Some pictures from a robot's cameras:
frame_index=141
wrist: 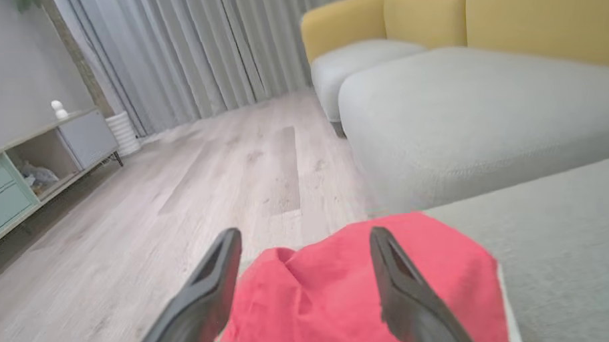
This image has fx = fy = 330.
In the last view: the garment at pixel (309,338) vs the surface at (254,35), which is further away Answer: The surface at (254,35).
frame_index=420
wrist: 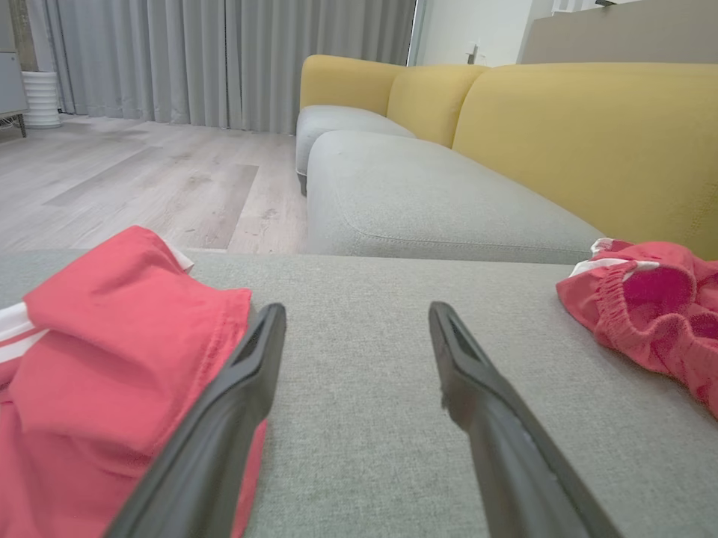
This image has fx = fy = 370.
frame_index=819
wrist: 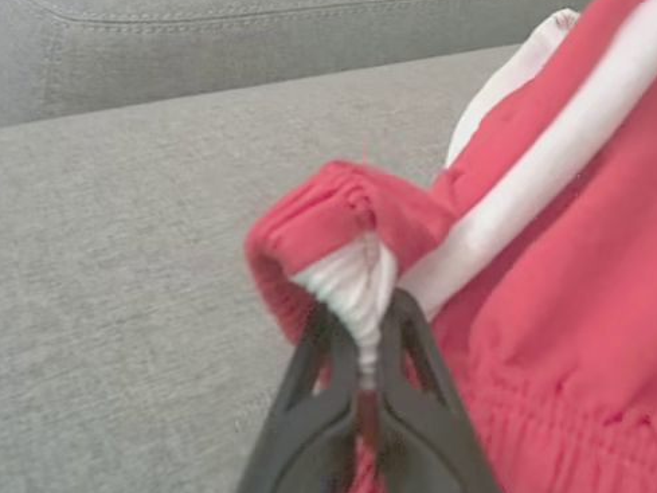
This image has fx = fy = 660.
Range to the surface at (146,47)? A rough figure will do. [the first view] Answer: 3.36m.
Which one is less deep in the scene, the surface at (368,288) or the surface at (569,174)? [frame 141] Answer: The surface at (368,288).
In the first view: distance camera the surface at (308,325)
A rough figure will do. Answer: 0.18m.
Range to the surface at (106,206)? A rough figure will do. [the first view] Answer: 1.92m.
